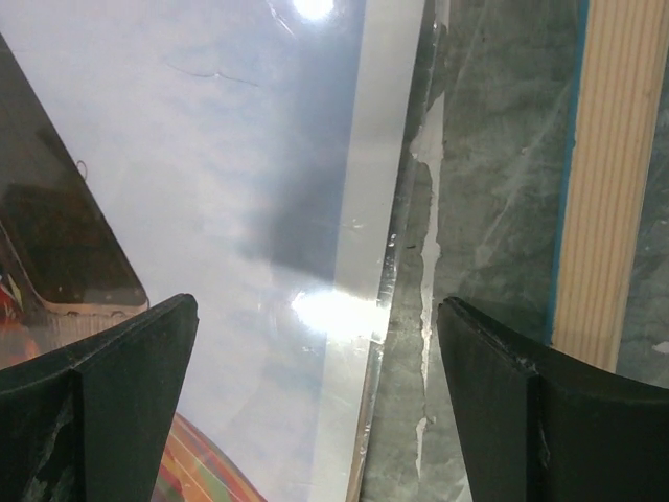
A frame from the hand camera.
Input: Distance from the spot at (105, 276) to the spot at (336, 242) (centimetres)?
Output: about 12.1 centimetres
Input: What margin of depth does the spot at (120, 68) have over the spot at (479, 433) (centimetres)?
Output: about 6.7 centimetres
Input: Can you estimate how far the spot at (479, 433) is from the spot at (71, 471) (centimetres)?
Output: about 8.6 centimetres
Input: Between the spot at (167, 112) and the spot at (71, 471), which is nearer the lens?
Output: the spot at (71, 471)
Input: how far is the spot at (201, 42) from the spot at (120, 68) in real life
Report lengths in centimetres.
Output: about 4.0 centimetres
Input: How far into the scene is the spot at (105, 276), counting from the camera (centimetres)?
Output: about 21.1 centimetres
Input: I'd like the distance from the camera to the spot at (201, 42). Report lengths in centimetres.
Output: about 15.8 centimetres
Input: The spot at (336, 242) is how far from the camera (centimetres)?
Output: about 15.9 centimetres
